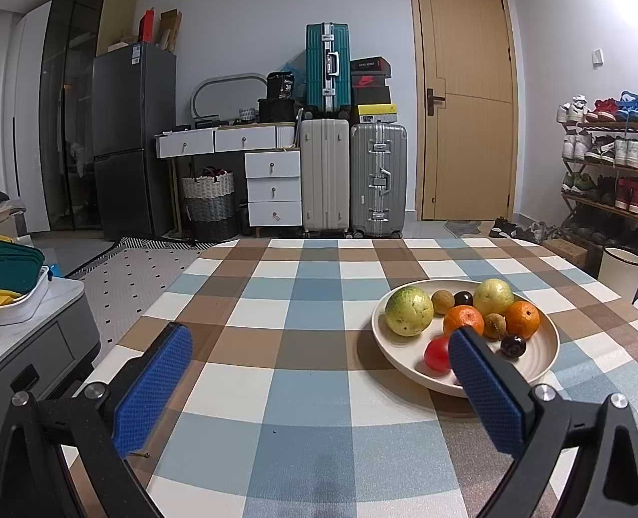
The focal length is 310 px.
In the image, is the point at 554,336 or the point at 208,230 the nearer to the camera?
the point at 554,336

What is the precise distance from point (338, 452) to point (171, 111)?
2.51 metres

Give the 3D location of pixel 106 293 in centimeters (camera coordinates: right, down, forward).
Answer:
(-103.9, 19.0, 125.1)

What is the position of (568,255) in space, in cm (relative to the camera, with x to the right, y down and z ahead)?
(126.8, 1.2, 119.3)

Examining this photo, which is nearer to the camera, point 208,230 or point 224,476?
point 224,476

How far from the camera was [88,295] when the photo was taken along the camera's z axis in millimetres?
1214

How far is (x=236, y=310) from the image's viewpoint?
35.7cm

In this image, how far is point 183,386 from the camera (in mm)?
231

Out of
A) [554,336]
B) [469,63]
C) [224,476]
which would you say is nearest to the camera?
[224,476]

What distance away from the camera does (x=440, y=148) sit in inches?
86.03

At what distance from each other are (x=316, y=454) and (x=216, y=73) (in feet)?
8.28

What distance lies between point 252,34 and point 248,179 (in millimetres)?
1221

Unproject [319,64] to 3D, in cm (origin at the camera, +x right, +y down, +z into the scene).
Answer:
(0.4, -117.1, 159.7)

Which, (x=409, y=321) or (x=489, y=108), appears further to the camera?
(x=489, y=108)

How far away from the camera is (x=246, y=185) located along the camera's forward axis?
79.91 inches

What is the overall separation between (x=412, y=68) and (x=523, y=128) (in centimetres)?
110.4

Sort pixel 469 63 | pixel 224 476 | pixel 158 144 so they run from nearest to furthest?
pixel 224 476 < pixel 158 144 < pixel 469 63

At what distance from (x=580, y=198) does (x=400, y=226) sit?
3.811ft

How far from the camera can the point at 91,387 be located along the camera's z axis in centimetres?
6.4

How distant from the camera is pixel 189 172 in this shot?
2165 mm

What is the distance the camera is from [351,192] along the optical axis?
1.87 meters

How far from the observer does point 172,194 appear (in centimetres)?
202.8

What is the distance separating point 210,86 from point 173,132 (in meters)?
0.60
